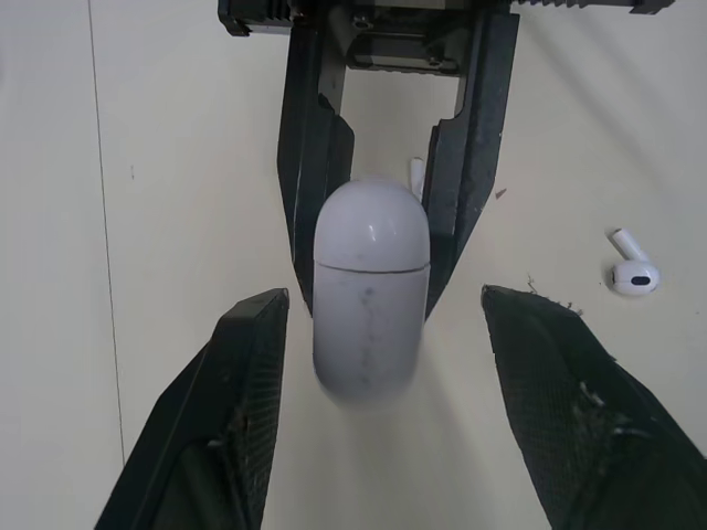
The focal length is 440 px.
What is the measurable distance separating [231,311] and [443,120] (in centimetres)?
6.4

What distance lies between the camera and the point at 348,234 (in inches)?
3.24

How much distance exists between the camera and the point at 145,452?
60 mm

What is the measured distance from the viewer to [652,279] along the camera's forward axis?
183mm

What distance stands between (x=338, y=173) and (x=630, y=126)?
182 mm

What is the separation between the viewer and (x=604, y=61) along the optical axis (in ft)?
0.742

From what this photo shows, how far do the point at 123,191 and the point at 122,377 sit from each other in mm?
127

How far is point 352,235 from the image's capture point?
8.2 cm

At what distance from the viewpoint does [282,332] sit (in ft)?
0.312

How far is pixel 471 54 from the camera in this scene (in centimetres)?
9.8

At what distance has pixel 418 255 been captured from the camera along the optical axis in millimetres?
83

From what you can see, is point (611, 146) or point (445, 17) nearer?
point (445, 17)

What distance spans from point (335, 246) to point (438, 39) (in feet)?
0.219

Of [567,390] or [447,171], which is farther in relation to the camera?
[447,171]

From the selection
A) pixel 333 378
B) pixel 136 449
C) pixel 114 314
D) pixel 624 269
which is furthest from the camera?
pixel 114 314

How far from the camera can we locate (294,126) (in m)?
0.104

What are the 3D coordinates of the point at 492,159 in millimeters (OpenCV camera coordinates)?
(31, -24, 95)

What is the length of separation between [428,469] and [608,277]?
118 millimetres

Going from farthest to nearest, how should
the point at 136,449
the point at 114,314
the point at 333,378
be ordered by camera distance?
1. the point at 114,314
2. the point at 333,378
3. the point at 136,449

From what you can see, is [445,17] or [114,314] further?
[114,314]

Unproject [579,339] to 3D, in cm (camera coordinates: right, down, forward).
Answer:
(3.8, 1.2, 7.1)

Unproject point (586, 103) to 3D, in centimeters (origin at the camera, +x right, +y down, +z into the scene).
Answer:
(12.2, -8.7, 22.1)

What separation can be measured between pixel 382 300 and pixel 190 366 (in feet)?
0.115
